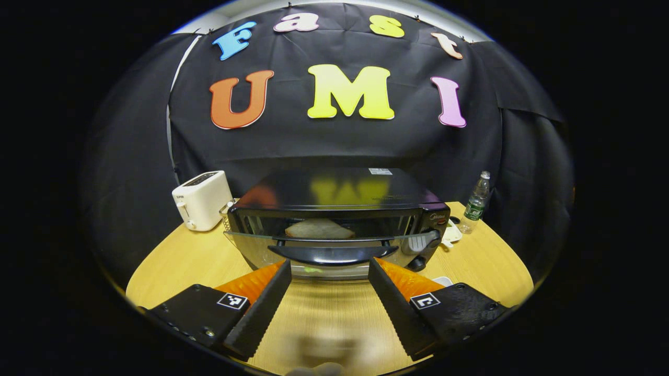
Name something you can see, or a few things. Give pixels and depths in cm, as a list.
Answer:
- electric oven (339, 216): 21.4 cm
- white toaster (201, 200): 38.1 cm
- door handle (332, 253): 15.9 cm

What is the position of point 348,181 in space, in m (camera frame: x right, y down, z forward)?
(0.029, -0.019, 0.308)

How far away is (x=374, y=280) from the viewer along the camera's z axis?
122 mm

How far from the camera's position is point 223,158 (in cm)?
60.9

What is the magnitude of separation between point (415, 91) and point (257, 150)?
2.421ft

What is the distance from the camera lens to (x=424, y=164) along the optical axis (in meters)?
0.652

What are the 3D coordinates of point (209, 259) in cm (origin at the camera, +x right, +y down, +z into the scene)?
(-32.5, 20.4, 31.3)

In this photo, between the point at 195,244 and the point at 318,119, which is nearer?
the point at 195,244

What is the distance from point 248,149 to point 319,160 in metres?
0.306

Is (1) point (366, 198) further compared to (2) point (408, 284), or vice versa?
(1) point (366, 198)

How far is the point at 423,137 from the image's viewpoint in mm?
607

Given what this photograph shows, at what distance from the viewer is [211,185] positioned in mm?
436

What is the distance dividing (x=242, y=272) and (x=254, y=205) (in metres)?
0.224

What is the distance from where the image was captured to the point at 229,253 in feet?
1.145

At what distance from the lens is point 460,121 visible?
55.9 centimetres

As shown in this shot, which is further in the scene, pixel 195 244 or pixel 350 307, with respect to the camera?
pixel 195 244

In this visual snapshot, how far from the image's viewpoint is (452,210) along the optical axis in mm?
535

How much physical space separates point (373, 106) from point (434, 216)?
573 millimetres
